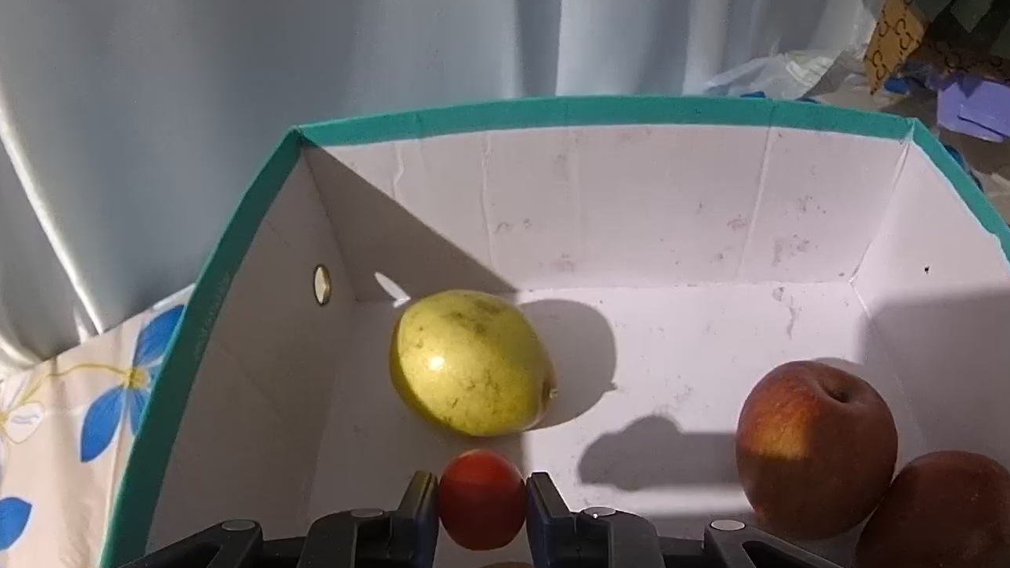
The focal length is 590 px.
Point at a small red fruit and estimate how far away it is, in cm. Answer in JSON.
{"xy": [480, 498], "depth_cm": 12.7}
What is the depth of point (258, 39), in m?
0.267
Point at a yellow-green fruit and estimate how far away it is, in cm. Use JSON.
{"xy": [468, 373], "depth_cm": 21.2}
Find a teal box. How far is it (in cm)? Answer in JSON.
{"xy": [218, 330], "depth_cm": 17.6}
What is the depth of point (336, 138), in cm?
23.1
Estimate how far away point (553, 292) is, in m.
0.297
